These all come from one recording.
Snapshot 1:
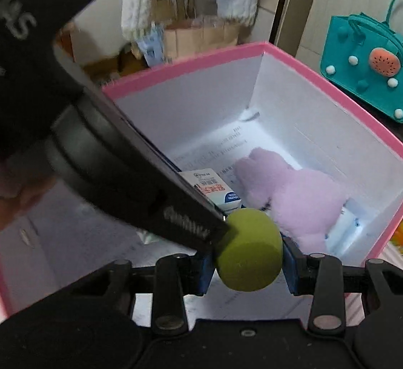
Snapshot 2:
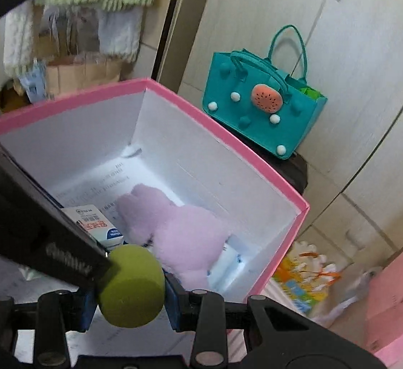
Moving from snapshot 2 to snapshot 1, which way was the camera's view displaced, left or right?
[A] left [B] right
A

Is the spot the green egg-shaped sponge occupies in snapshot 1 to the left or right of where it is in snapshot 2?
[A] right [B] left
A

